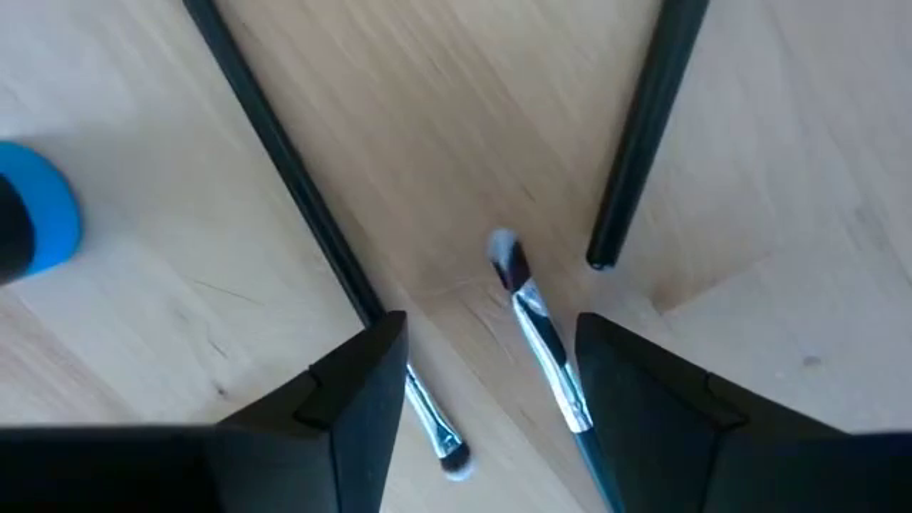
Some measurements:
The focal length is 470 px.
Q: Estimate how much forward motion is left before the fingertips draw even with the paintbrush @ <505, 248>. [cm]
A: 0.5
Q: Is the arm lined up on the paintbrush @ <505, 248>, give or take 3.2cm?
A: yes
